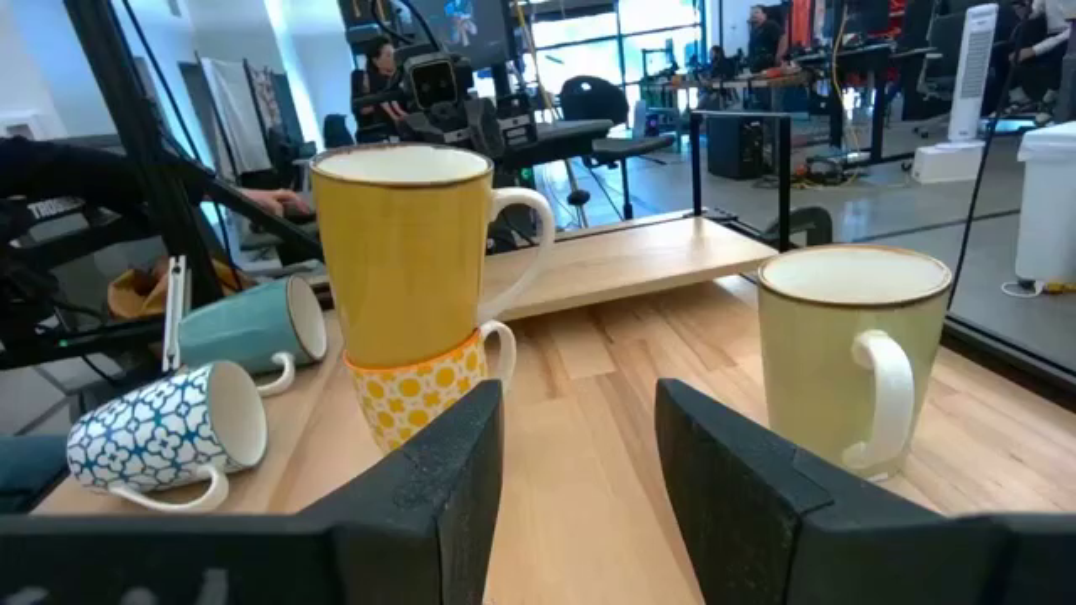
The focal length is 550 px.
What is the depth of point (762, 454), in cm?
7.2
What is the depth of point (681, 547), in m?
0.290
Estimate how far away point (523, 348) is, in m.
0.544
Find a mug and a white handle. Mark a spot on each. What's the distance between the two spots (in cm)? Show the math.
Mug: at (849, 296), depth: about 27.5 cm
White handle: at (880, 355), depth: about 25.1 cm
Offset across the image: about 2.8 cm
Depth offset = 27.5 - 25.1 = 2.4 cm
Straight-line distance = sqrt(offset across the image^2 + depth offset^2) = sqrt(2.8^2 + 2.4^2) = 3.7 cm
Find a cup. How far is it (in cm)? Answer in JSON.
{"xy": [174, 436], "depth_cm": 36.6}
